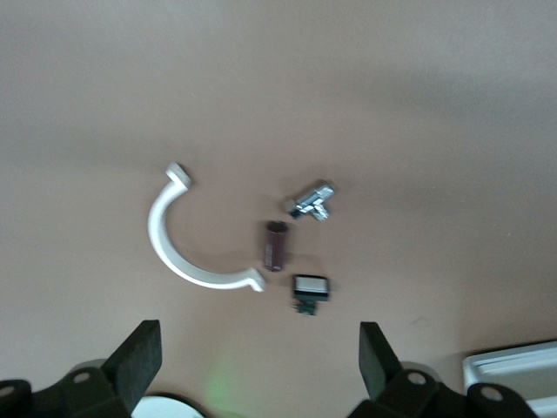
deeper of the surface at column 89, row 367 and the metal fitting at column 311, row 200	The metal fitting at column 311, row 200
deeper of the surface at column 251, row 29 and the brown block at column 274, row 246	The brown block at column 274, row 246
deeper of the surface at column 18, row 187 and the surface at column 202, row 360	The surface at column 202, row 360
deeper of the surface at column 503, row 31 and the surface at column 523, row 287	The surface at column 523, row 287
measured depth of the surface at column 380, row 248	44.9cm
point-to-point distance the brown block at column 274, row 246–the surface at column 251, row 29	24.3cm
